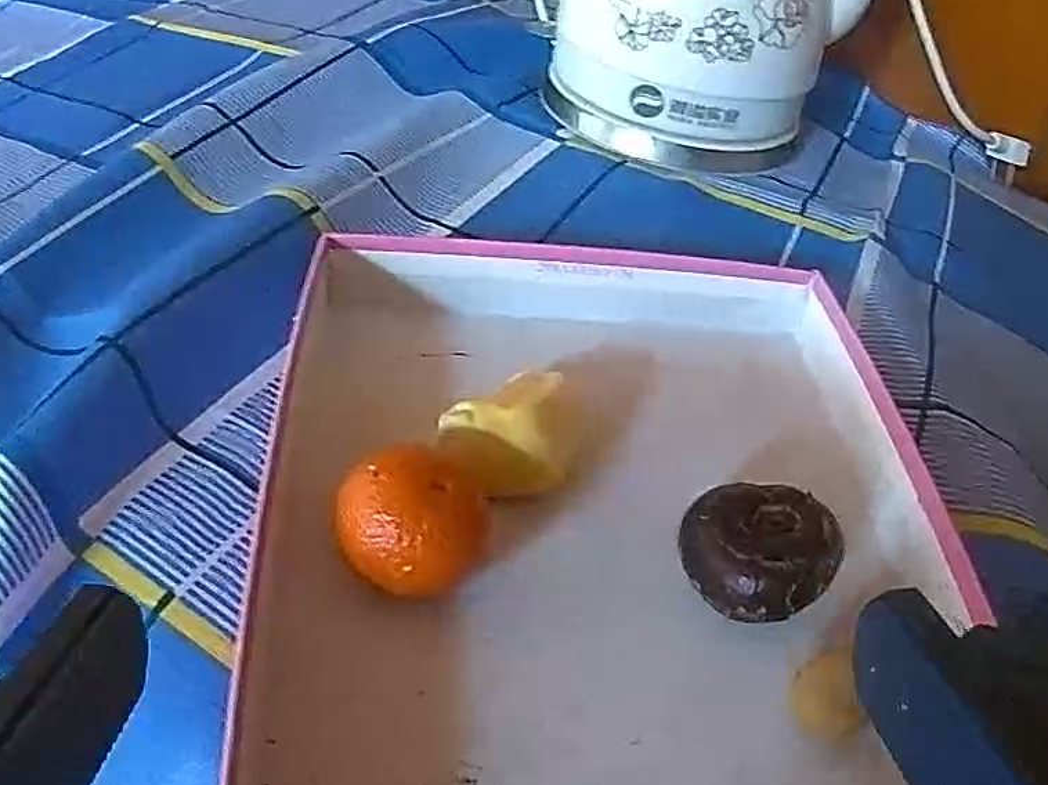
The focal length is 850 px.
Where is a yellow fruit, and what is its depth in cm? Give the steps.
Location: (513, 433)
Edge pixels: (491, 392), (537, 495)
Span in pixels = √((537 − 491)² + (495 − 392)²) = 113 px
Actual span ≈ 3.2 cm
Depth = focal length × actual span / span in pixels = 850 × 3.2 / 113 = 24.1 cm
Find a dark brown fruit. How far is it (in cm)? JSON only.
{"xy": [758, 550], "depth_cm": 20.9}
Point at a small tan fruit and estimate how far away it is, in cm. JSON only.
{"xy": [827, 695], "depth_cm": 19.1}
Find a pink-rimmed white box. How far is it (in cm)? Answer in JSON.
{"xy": [285, 430], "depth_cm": 22.6}
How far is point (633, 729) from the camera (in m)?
0.192
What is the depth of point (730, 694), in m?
0.201
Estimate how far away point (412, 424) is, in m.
0.264
